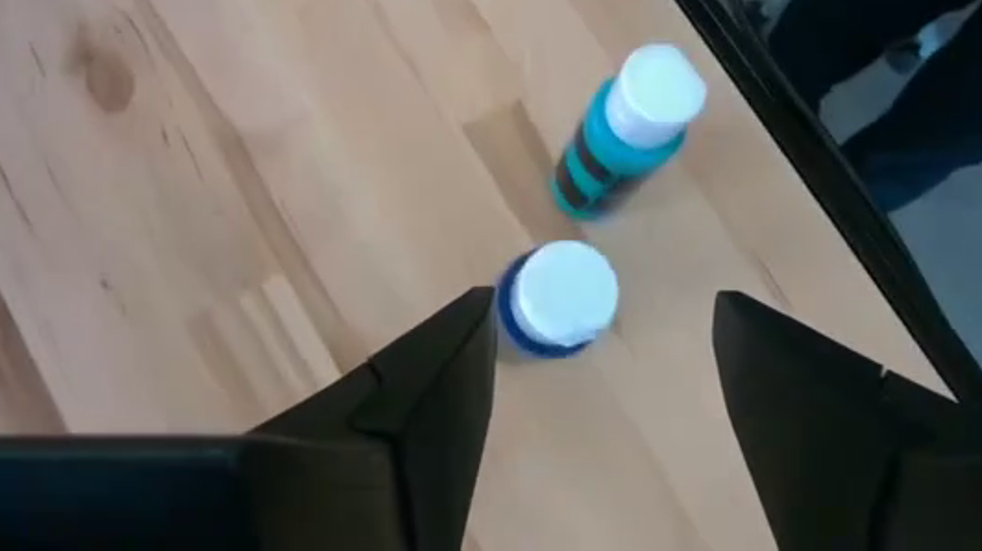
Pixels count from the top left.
| the teal bottle at pixel (631, 134) depth (from camera) (metres) | 0.19 |
| the teal bottle at pixel (631, 134) grip opening (metres) | 0.03 |
